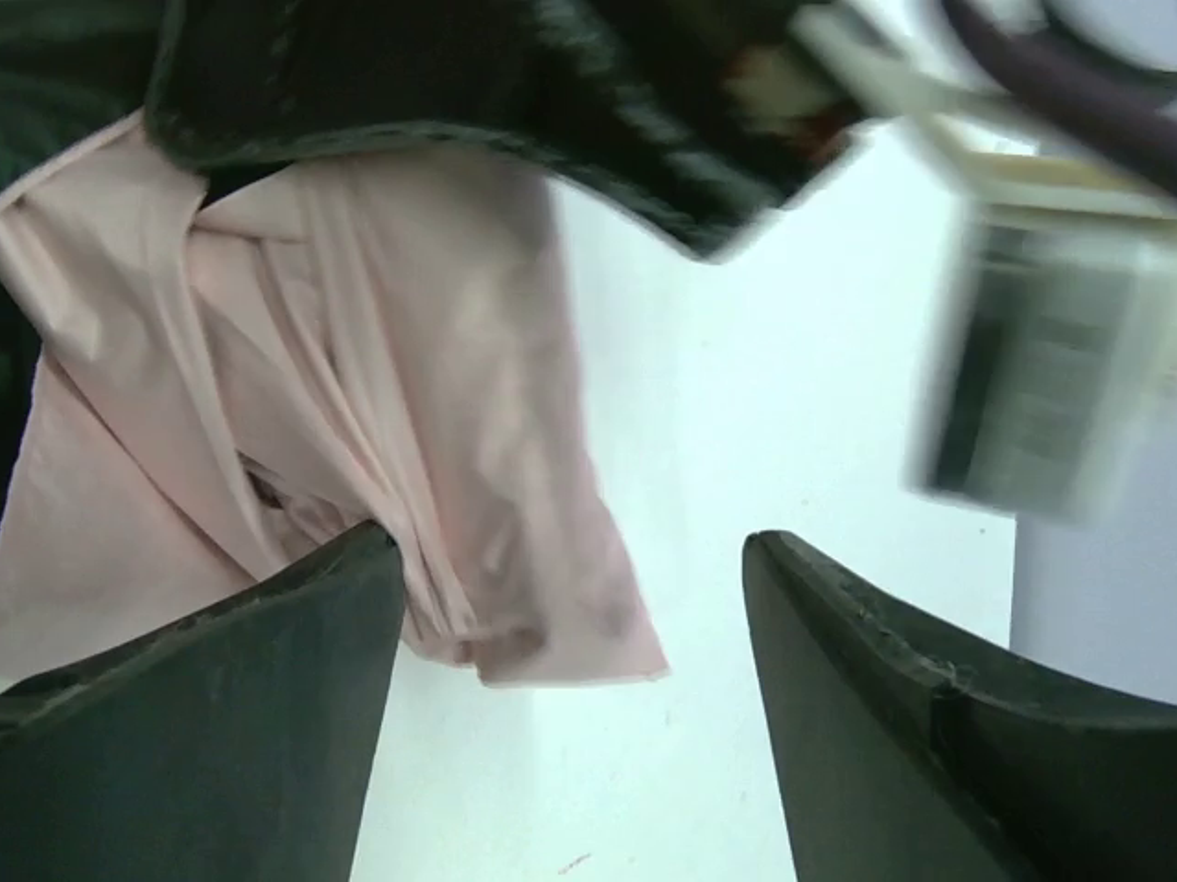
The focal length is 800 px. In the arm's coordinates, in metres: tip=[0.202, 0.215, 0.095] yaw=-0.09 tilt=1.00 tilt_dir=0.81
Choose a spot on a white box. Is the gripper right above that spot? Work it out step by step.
White box: pixel (1067, 350)
Going straight down, the gripper lands at: (552, 527)
Offset right in the picture ≈ 0.016 m
Offset up in the picture ≈ 0.037 m
Picture right, in the arm's axes = (cos(yaw), sin(yaw)) = (cos(-0.09), sin(-0.09)) = (0.996, -0.090)
Picture up, in the arm's axes = (-sin(yaw), cos(yaw)) = (0.090, 0.996)
Move = offset right × picture right + offset up × picture up = 0.016 × (0.996, -0.090) + 0.037 × (0.090, 0.996) = (0.019, 0.035) m
Goal = tip + move = (0.202, 0.215) + (0.019, 0.035) = (0.221, 0.250) m
Length of the move = √(0.019² + 0.035²) = 0.040 m
Lined up (within 0.02 m)? 0.040 ≥ 0.02, so no
